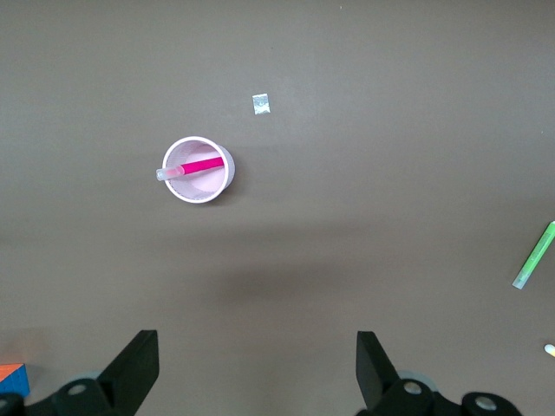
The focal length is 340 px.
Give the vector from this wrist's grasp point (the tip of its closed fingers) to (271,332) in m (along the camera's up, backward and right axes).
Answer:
(-0.153, -0.434, -0.005)

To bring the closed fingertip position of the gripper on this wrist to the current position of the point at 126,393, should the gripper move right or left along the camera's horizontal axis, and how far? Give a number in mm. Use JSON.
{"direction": "left", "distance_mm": 45}

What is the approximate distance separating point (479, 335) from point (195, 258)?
0.531 metres

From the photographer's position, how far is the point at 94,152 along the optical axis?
1.776 feet

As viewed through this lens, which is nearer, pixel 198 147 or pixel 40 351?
pixel 198 147

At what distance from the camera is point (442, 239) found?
0.577 metres

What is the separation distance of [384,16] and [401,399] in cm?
56.4

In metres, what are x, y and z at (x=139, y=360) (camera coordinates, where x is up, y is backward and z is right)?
(-0.058, -0.130, -0.055)

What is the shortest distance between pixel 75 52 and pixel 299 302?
543 millimetres

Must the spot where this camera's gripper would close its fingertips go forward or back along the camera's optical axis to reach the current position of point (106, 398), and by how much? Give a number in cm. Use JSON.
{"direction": "back", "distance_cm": 6.1}

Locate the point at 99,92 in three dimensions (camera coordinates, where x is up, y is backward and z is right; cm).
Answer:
(18.9, -52.6, -28.6)

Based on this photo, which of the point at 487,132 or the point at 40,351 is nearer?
the point at 487,132

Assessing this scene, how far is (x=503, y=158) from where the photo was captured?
21.88 inches

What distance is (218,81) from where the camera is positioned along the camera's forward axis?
52.7 centimetres

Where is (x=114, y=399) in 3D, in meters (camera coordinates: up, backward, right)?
(-0.063, -0.112, -0.056)

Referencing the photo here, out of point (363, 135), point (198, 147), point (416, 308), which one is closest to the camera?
point (198, 147)

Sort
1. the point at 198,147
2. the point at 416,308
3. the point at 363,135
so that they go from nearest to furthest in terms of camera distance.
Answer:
the point at 198,147
the point at 363,135
the point at 416,308

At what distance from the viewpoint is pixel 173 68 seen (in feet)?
1.716

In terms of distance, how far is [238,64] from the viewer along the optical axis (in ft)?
1.719

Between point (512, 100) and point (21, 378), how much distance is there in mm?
966

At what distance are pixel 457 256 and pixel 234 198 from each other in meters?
0.398

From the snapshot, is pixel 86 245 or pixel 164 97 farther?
pixel 86 245

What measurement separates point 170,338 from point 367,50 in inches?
23.14

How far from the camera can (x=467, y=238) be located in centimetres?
57.7

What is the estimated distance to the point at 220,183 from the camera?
54.9cm

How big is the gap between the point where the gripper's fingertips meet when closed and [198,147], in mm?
401

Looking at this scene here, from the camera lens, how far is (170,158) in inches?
18.10
